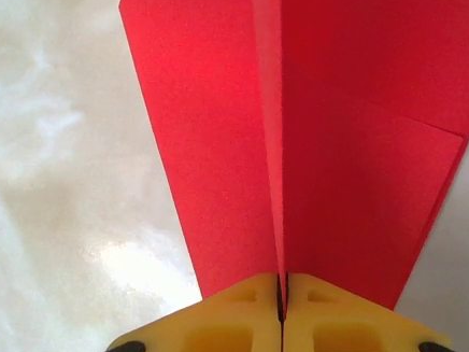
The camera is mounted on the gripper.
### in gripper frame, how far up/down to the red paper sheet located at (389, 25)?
You'd move 5.3 cm up.

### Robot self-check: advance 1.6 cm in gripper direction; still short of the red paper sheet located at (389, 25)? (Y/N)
Y

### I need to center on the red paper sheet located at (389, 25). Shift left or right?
Right, judging by the image.

